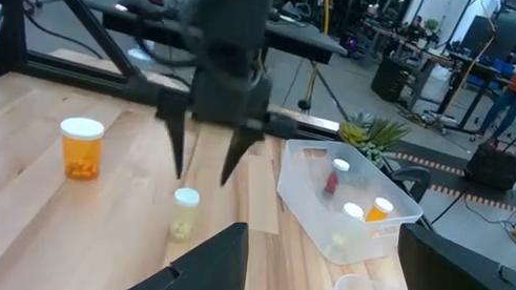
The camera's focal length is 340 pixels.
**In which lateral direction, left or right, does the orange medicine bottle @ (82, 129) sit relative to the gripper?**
The answer is left.

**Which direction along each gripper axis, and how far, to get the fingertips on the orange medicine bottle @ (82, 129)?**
It's 0.262 m to the left, 0.031 m down and 0.291 m forward in the gripper's frame.

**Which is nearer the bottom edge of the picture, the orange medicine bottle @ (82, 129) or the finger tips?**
The finger tips are closer to the bottom edge than the orange medicine bottle @ (82, 129).

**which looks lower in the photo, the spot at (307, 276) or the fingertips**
The spot at (307, 276) is lower in the photo.

